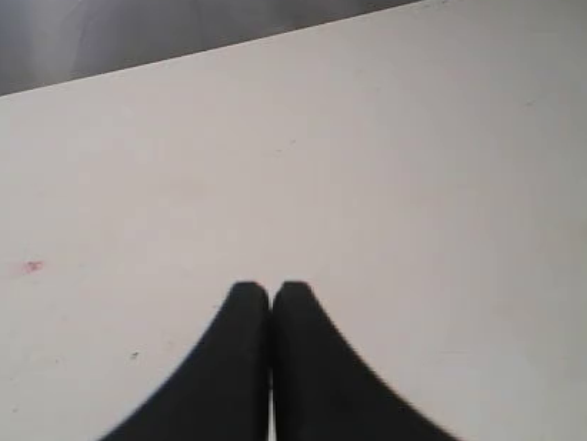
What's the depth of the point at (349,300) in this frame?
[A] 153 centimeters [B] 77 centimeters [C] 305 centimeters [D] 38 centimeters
D

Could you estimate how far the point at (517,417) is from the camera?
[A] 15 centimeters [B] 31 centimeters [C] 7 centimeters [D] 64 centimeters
B

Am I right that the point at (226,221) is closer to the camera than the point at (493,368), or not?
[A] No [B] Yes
A

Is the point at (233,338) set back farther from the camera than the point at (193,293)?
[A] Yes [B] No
B

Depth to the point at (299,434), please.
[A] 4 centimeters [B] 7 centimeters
B

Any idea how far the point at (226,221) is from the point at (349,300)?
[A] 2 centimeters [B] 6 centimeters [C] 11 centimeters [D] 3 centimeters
C

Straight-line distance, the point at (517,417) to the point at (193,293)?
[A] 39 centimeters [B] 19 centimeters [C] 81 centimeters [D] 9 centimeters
B

